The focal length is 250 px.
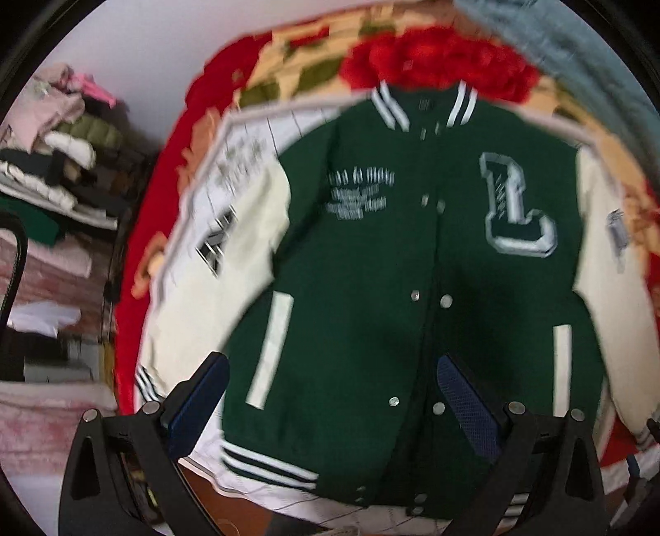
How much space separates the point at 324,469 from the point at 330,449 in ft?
0.10

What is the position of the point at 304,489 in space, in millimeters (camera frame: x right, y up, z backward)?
(-35, -258, -228)

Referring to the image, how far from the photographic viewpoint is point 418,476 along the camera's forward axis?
0.20 meters

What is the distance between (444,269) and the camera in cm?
25.9

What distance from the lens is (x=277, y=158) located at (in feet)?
1.21

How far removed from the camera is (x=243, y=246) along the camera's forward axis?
346 mm

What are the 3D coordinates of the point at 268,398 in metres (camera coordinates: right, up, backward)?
(-0.080, -0.147, -0.280)

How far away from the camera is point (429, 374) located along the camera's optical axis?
0.23 metres

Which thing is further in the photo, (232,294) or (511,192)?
(232,294)

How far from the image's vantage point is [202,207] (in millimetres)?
407

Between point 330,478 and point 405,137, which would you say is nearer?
point 330,478

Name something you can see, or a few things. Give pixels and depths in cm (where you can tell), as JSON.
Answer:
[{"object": "red floral blanket", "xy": [445, 61]}, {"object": "green varsity jacket", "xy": [371, 264], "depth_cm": 28.7}, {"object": "white printed sheet", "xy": [243, 165], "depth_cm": 39.6}]

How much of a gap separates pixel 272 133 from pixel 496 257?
0.41 m

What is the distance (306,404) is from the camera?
0.26 meters

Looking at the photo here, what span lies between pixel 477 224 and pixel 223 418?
0.41 metres

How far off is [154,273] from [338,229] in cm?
37.7

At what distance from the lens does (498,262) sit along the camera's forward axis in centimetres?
23.8
